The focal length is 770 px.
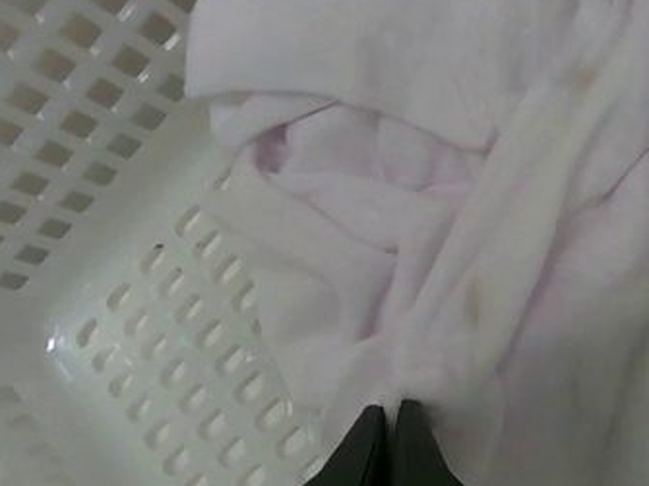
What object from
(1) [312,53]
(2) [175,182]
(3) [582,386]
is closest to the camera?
(3) [582,386]

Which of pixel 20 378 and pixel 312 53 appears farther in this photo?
pixel 20 378

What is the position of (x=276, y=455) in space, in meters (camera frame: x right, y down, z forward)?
(-0.013, 0.056, 0.199)

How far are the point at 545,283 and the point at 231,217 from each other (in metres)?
0.08

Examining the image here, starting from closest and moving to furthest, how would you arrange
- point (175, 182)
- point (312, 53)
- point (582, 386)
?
point (582, 386) < point (312, 53) < point (175, 182)

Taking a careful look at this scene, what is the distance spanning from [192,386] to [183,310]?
0.070 feet

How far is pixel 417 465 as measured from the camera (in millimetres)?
107

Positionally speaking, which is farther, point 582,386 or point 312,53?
point 312,53

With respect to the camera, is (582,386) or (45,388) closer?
(582,386)

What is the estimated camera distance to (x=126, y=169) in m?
0.21

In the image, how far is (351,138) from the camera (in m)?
0.17

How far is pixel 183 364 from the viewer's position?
0.22 meters

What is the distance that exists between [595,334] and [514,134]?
43mm

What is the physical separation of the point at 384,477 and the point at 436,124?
0.268 ft

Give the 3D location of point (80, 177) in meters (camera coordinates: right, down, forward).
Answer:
(-0.062, -0.016, 0.206)

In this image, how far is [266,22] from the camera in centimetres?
17.4

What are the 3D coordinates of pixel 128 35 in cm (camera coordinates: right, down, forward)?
(-4.4, -4.6, 18.4)

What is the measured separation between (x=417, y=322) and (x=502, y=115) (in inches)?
1.81

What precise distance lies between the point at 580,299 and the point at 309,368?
0.218 feet

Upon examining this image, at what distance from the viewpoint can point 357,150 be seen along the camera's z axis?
17.4cm

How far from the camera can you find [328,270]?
17.3 centimetres

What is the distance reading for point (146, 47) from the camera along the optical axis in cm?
18.9

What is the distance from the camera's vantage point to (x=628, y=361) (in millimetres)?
137
